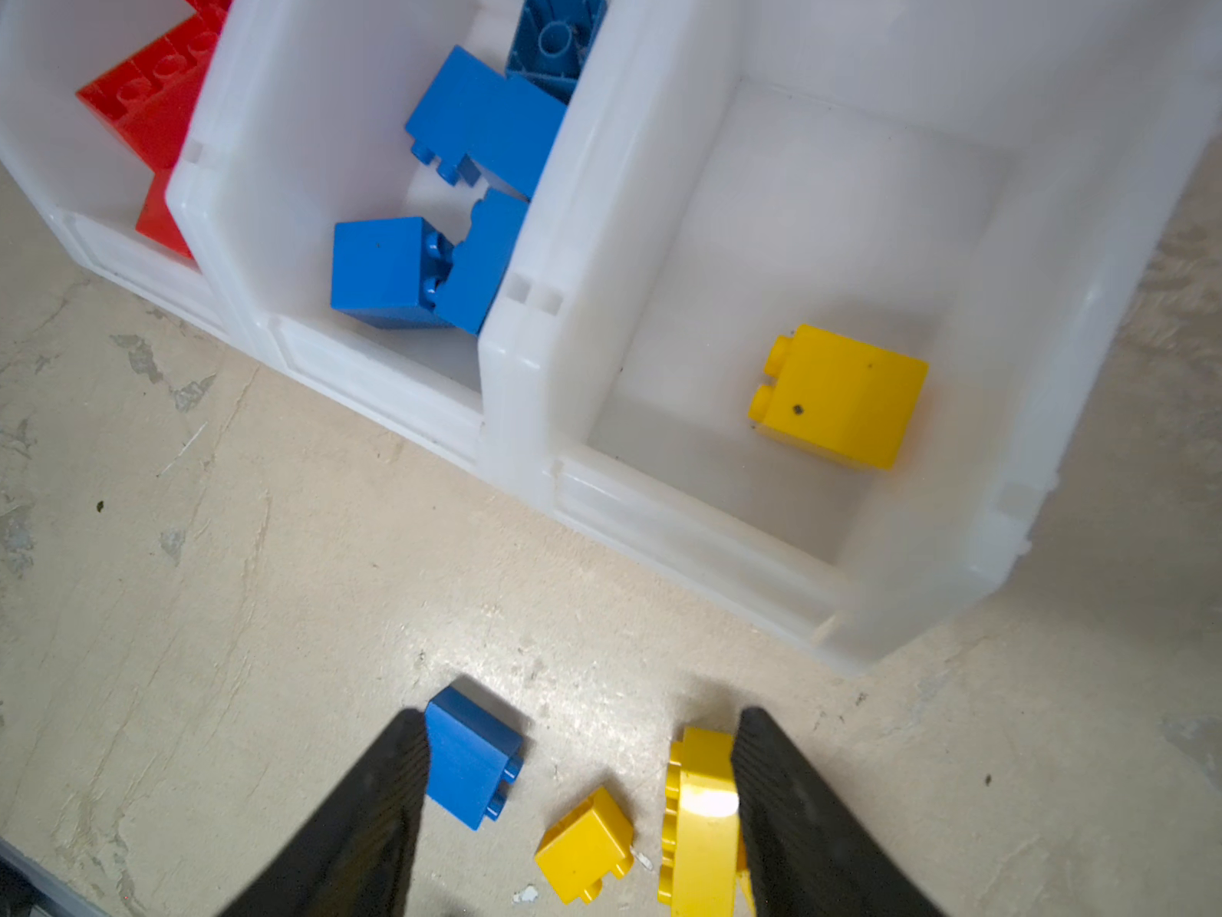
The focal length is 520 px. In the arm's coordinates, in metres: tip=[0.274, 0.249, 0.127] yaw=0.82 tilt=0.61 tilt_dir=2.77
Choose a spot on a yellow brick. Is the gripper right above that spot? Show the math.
Yellow brick: at (838, 404)
Going straight down, the gripper lands at: (649, 616)
Gap right in the image ≈ 0.062 m
Gap up in the image ≈ 0.069 m
Image right, in the arm's axes = (cos(yaw), sin(yaw)) = (cos(0.82), sin(0.82)) = (0.682, 0.731)
Image up, in the arm's axes = (-sin(yaw), cos(yaw)) = (-0.731, 0.682)
Move = gap right × image right + gap up × image up = 0.062 × (0.682, 0.731) + 0.069 × (-0.731, 0.682) = (-0.008, 0.092) m
Target = tip + move = (0.274, 0.249) + (-0.008, 0.092) = (0.266, 0.341) m
Distance to move = √((-0.008)² + 0.092²) = 0.092 m
Lined up (within 0.02 m)? 0.092 ≥ 0.02, so no
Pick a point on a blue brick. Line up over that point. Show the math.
Blue brick: at (479, 259)
Going straight down, the gripper lands at: (649, 616)
Gap right in the image ≈ -0.055 m
Gap up in the image ≈ 0.124 m
Image right, in the arm's axes = (cos(yaw), sin(yaw)) = (cos(0.82), sin(0.82)) = (0.682, 0.731)
Image up, in the arm's axes = (-sin(yaw), cos(yaw)) = (-0.731, 0.682)
Move = gap right × image right + gap up × image up = -0.055 × (0.682, 0.731) + 0.124 × (-0.731, 0.682) = (-0.128, 0.044) m
Target = tip + move = (0.274, 0.249) + (-0.128, 0.044) = (0.146, 0.293) m
Distance to move = √((-0.128)² + 0.044²) = 0.135 m
Lined up before moving (within 0.02 m)? 0.135 ≥ 0.02, so no
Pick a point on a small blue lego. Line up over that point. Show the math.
Small blue lego: at (475, 746)
Going straight down, the gripper lands at: (649, 616)
Gap right in the image ≈ -0.066 m
Gap up in the image ≈ -0.047 m
Image right, in the arm's axes = (cos(yaw), sin(yaw)) = (cos(0.82), sin(0.82)) = (0.682, 0.731)
Image up, in the arm's axes = (-sin(yaw), cos(yaw)) = (-0.731, 0.682)
Move = gap right × image right + gap up × image up = -0.066 × (0.682, 0.731) + (-0.047) × (-0.731, 0.682) = (-0.011, -0.080) m
Target = tip + move = (0.274, 0.249) + (-0.011, -0.080) = (0.263, 0.169) m
Distance to move = √((-0.011)² + (-0.080)²) = 0.081 m
Lined up before moving (within 0.02 m)? 0.081 ≥ 0.02, so no
